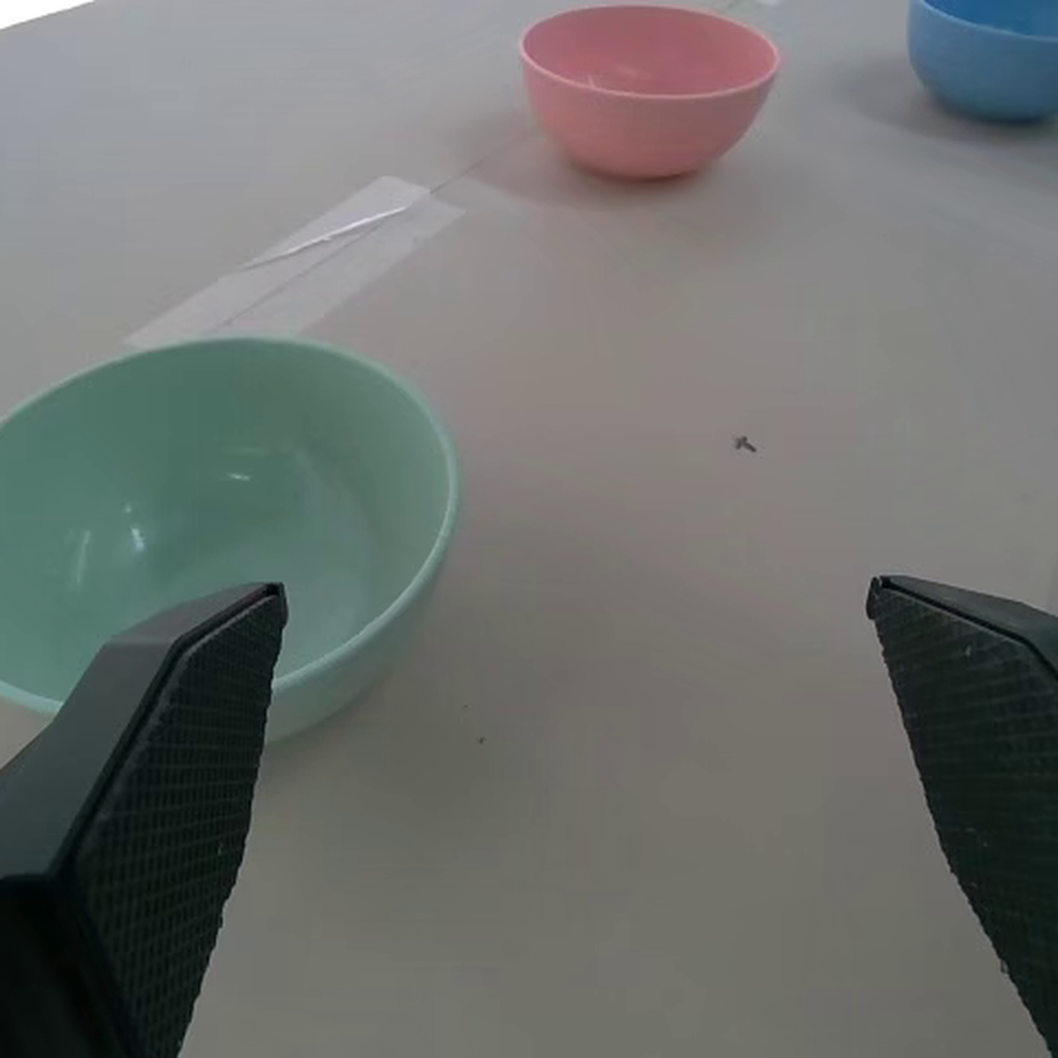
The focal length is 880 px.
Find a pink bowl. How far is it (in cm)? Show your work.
Location: (616, 98)
Edges: (530, 92), (768, 92)
Size in pixels = 768 − 530 = 238 px
Actual size ≈ 10.9 cm
Distance = focal length × actual size ÷ size in pixels = 880 × 10.9 ÷ 238 = 40.3 cm
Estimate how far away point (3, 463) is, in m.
0.228
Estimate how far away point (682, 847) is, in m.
0.207
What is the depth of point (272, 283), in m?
0.383
